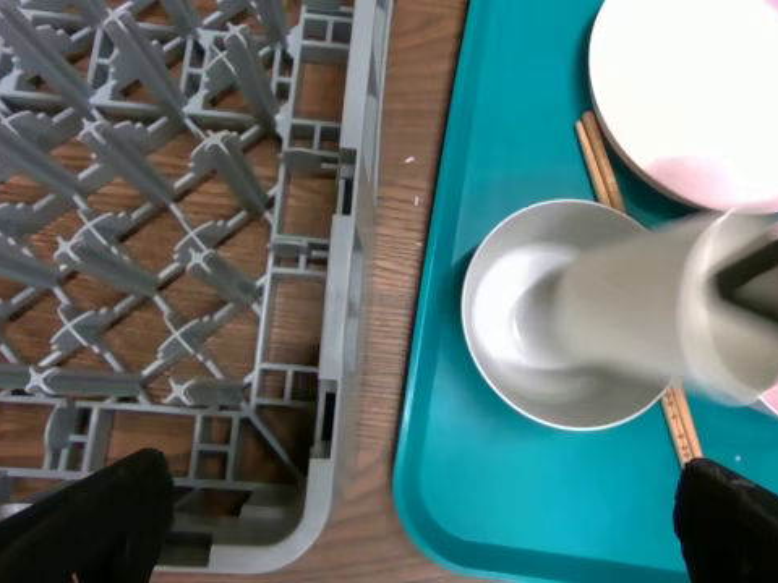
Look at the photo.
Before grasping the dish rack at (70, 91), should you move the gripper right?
nope
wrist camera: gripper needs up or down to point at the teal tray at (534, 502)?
down
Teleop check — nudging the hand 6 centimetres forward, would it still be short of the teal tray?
yep
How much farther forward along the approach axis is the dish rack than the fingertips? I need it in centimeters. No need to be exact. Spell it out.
twenty-two centimetres
